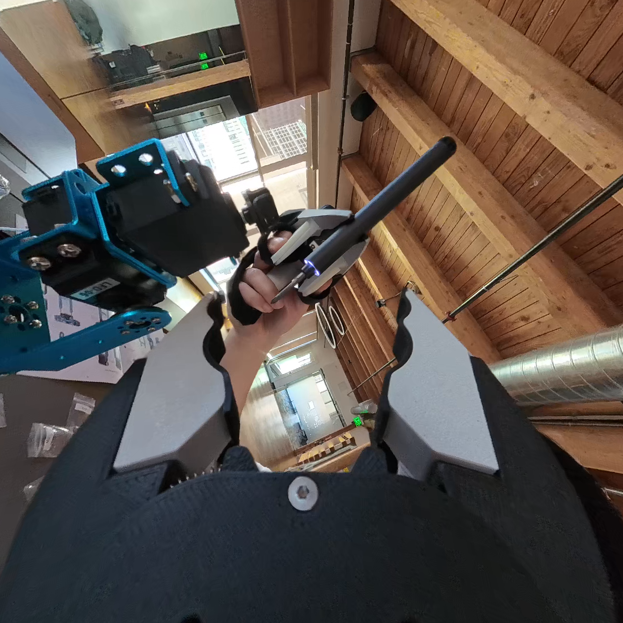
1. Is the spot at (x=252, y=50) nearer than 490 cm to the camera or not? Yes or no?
yes
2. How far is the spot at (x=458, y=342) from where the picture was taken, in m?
0.093 m.
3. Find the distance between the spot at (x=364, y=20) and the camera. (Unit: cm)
Estimated at 264.2 cm.
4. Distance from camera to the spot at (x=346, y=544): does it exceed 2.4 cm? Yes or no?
yes
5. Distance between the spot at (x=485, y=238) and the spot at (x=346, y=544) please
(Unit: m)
Around 2.993 m.
